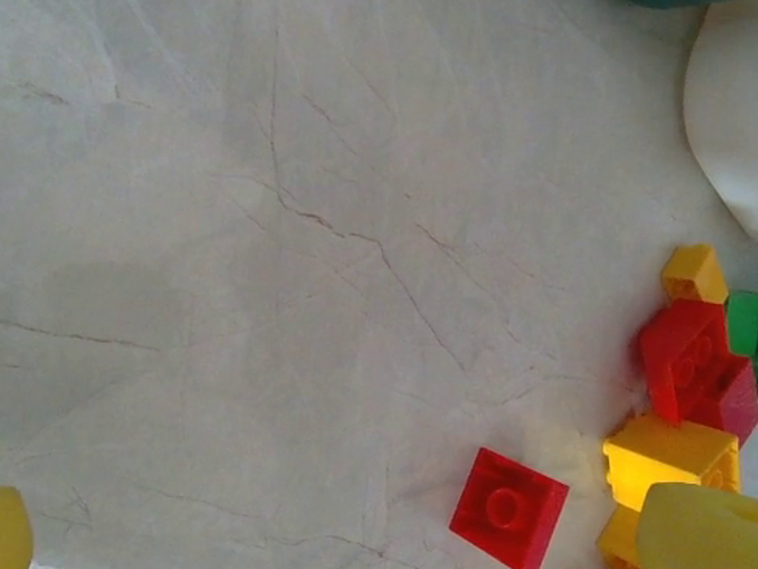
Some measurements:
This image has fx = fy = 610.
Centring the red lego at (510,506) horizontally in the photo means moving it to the left.
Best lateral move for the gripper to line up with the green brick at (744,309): right.
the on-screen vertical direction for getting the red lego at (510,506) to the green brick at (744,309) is up
